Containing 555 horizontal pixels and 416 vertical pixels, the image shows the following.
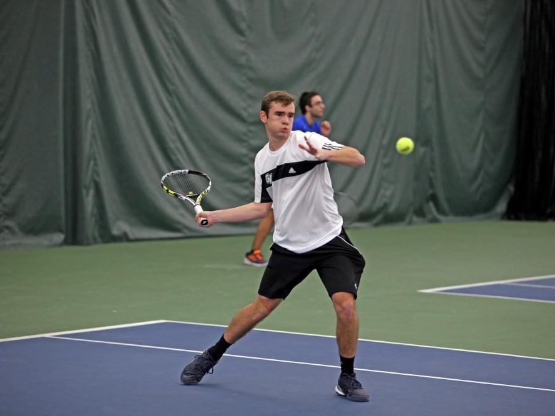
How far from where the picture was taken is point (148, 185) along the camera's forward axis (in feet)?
74.6

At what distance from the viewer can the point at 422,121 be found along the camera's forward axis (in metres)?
29.2

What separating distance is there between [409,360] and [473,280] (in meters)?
6.53

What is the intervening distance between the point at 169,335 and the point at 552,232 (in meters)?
15.3

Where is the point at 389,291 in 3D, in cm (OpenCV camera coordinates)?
(85, 64, 1559)

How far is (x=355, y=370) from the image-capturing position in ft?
32.5

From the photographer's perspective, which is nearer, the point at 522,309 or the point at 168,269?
the point at 522,309

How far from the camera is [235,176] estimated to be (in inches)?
963

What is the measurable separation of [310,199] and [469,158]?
71.7 ft

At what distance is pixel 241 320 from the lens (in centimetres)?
926

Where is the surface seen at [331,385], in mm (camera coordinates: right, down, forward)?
(246, 806, 9276)

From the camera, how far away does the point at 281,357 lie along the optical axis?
10494mm

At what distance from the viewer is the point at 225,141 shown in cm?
2422

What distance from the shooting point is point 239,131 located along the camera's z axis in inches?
962

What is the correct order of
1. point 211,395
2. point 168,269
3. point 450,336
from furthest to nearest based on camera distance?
point 168,269 > point 450,336 > point 211,395

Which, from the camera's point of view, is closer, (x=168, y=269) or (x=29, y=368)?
(x=29, y=368)

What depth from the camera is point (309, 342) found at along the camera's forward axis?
1137 cm

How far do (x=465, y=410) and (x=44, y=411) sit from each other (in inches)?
67.0

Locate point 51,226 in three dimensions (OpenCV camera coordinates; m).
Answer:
(-2.35, 0.19, 21.29)

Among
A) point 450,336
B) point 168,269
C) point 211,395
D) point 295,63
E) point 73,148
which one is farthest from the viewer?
point 295,63

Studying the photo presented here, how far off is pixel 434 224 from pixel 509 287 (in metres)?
12.9

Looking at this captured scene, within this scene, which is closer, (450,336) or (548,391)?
(548,391)

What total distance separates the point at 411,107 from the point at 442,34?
4.51 feet
